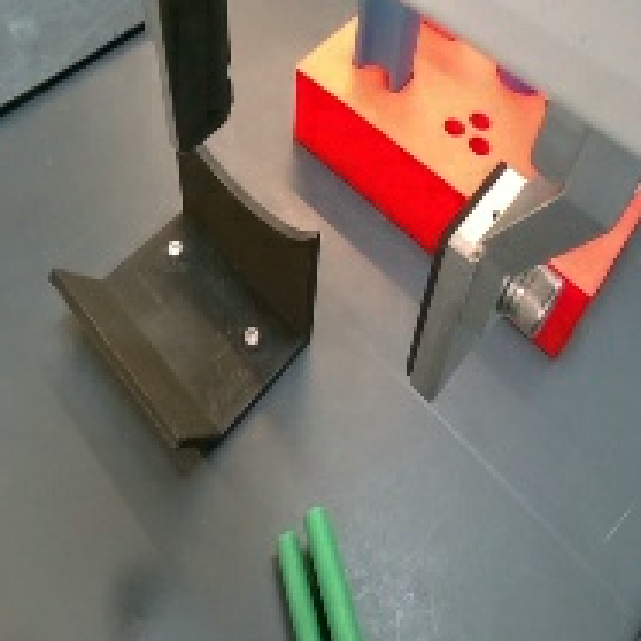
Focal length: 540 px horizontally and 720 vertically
Q1. Order pixel column 280, row 632 and the red board at column 418, row 132 by distance to the camera: which is closest?
A1. pixel column 280, row 632

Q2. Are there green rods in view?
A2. Yes, there are.

Q3. How far off is the black fixture at column 194, row 322 from whoever took this picture (inches)? Digits only.
A3. 13.2

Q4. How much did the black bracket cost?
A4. Can't tell from the photo.

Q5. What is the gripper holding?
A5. The gripper doesn't appear to be holding anything.

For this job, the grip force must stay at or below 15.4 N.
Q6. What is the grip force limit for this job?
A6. The grip force limit is 15.4 N.

